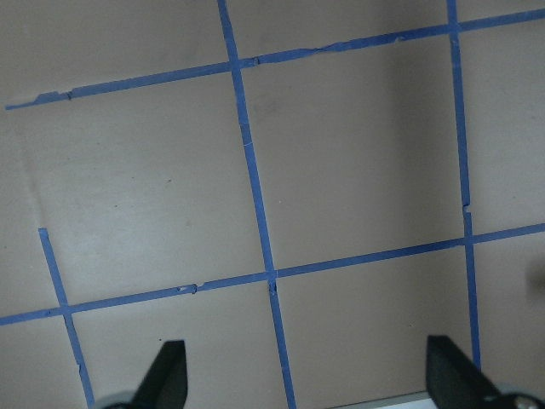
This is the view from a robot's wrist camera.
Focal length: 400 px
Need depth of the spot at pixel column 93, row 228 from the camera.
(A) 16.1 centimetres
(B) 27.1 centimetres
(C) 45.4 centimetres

C

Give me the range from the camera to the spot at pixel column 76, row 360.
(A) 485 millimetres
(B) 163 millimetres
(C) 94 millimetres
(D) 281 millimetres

A

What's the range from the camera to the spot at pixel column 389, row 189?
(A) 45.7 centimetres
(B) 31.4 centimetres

A

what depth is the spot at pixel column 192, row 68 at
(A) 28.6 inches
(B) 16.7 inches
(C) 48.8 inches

B

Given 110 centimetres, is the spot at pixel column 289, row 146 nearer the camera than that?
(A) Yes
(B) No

A

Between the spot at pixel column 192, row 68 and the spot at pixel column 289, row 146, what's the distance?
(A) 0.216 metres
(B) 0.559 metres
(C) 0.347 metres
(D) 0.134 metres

D

